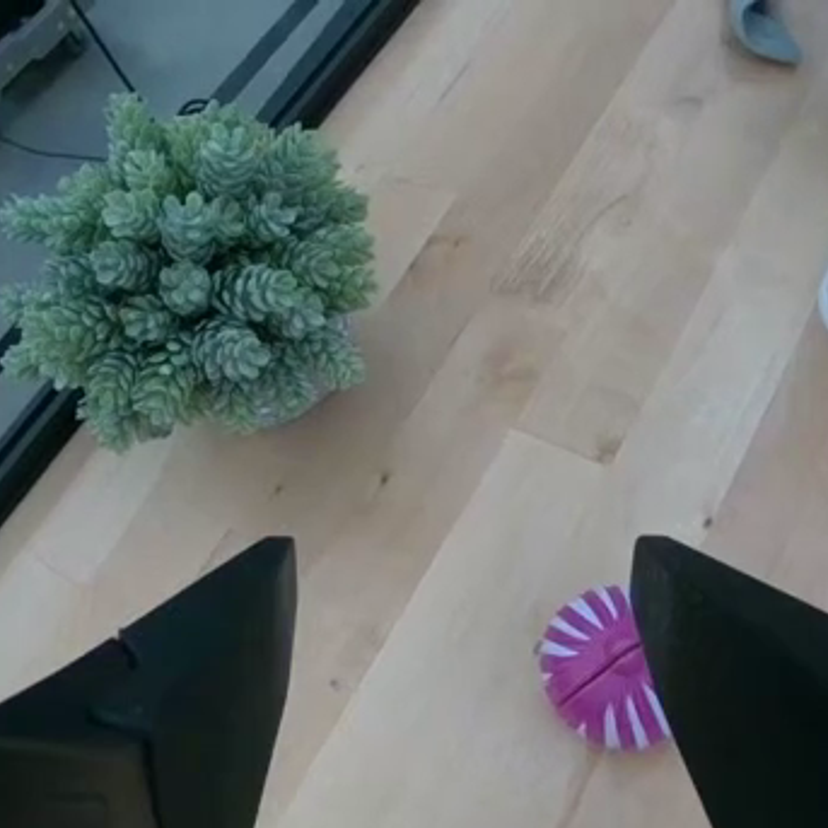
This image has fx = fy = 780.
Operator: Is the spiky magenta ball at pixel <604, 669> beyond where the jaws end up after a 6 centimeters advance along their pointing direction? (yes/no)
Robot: yes
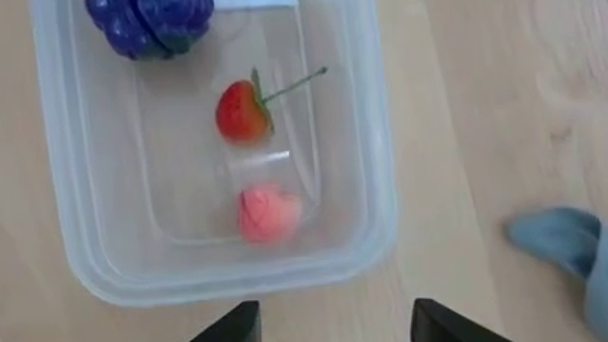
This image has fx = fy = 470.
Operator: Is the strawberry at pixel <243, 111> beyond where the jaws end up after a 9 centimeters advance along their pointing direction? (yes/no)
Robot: yes
